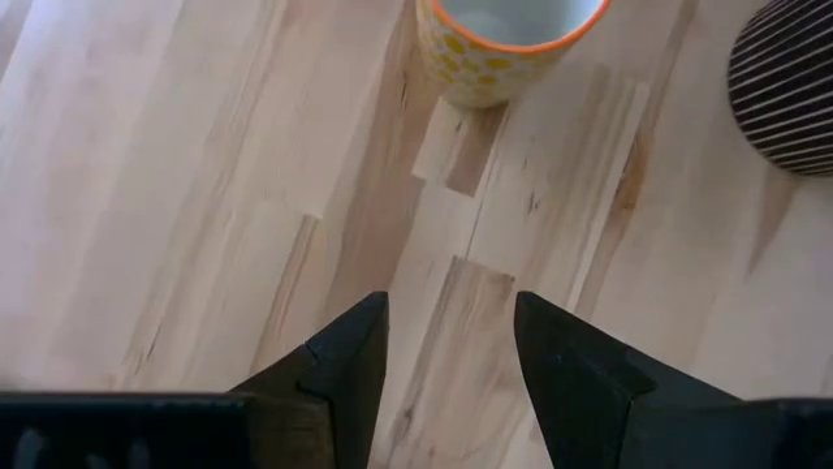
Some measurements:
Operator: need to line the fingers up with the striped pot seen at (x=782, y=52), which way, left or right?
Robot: The striped pot seen at (x=782, y=52)? right.
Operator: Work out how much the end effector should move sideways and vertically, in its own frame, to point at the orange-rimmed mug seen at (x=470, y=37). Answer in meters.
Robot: Move 0.010 m right and 0.074 m up.
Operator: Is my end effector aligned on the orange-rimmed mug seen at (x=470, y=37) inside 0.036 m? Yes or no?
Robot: No.
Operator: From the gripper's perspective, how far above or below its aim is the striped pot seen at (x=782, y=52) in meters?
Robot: Just 0.074 m up.
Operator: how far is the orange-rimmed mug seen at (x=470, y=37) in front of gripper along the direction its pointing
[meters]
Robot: Around 0.093 m to go.
